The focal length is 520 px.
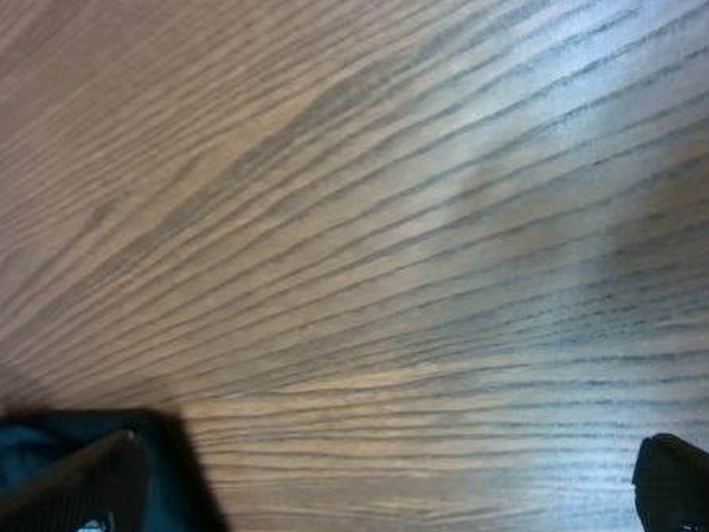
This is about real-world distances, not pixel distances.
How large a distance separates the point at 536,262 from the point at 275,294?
0.397 feet

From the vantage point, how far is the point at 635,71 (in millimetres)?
154

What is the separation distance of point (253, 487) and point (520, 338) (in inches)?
7.32

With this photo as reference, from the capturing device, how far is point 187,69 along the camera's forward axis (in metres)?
0.235

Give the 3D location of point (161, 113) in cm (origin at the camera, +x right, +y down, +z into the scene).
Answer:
(-8.9, -7.1, 24.9)

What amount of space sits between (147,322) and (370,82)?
0.188 metres

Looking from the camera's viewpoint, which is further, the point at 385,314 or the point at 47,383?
the point at 47,383

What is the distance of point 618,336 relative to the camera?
0.587 feet

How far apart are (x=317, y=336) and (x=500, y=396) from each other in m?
0.087

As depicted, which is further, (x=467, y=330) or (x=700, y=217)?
(x=467, y=330)

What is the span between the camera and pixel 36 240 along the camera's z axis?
32.5 centimetres

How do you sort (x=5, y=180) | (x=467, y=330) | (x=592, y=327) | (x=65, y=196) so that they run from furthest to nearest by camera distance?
(x=5, y=180) → (x=65, y=196) → (x=467, y=330) → (x=592, y=327)

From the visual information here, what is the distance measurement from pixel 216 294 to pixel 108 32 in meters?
0.132

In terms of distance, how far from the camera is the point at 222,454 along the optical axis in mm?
302

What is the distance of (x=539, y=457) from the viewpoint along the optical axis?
0.208 meters

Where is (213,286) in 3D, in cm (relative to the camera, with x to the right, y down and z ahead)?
(-7.0, 1.0, 26.6)

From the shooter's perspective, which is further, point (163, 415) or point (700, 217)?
point (163, 415)

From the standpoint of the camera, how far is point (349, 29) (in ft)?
0.638

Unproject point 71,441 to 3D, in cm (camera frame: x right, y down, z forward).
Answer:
(-18.1, 11.3, 34.6)

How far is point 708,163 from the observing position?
151 mm

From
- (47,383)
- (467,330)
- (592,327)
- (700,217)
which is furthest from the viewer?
(47,383)

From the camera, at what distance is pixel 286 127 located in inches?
8.62

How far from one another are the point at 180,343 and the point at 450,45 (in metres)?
0.206
